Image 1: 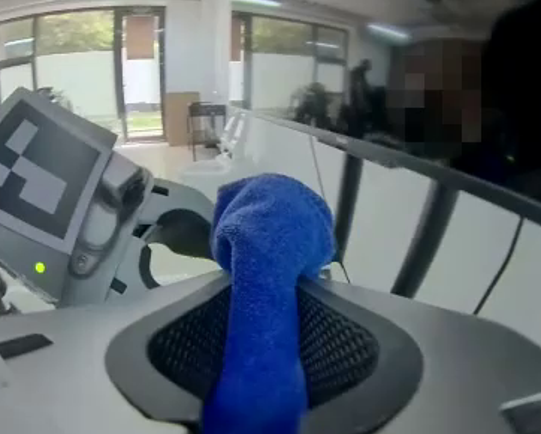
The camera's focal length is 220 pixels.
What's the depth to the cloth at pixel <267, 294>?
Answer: 0.10 meters
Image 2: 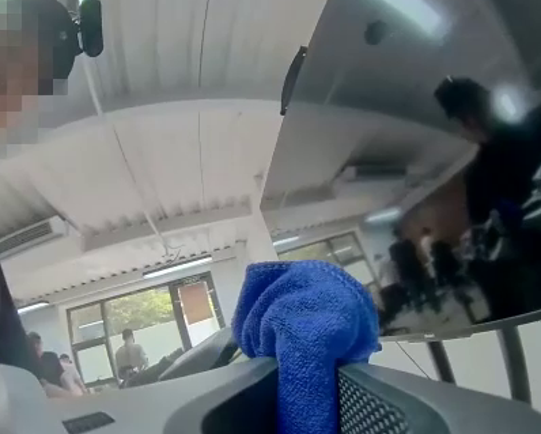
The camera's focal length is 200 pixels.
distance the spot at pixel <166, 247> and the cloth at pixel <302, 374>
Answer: 3.51 meters
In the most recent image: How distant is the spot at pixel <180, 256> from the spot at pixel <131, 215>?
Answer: 1.34 meters
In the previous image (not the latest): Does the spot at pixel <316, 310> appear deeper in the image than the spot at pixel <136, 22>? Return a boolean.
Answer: false
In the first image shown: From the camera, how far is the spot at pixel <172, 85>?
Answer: 3.13 meters
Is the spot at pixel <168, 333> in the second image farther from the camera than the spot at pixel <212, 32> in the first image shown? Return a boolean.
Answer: true
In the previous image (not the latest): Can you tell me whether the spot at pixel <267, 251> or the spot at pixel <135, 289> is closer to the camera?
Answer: the spot at pixel <267, 251>
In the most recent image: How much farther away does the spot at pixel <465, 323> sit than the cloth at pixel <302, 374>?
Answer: 0.10 meters
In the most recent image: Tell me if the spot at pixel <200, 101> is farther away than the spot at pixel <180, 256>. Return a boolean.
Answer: false
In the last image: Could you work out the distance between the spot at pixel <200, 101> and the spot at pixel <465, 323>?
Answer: 1.94 meters
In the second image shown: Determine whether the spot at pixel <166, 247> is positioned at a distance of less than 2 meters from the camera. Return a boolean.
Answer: false
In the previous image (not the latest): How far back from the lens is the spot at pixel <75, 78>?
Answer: 2.62 meters
